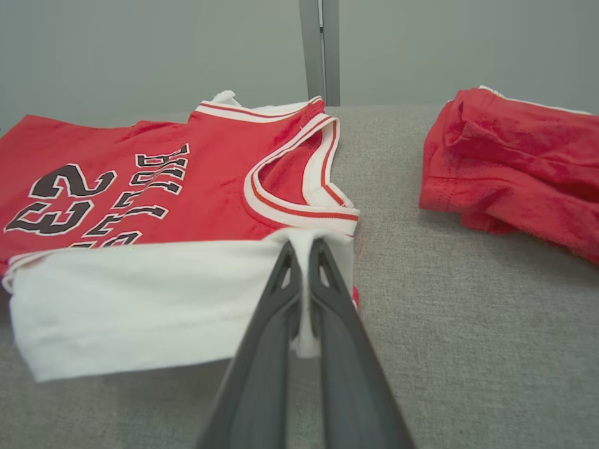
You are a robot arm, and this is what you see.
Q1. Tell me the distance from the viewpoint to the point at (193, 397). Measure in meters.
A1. 0.150 m.

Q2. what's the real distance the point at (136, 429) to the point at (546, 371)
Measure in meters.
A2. 0.195 m.

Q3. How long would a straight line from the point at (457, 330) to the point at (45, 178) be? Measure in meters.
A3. 0.359 m.

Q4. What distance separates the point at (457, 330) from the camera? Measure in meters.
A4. 0.159 m.

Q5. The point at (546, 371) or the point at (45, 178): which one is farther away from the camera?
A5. The point at (45, 178).

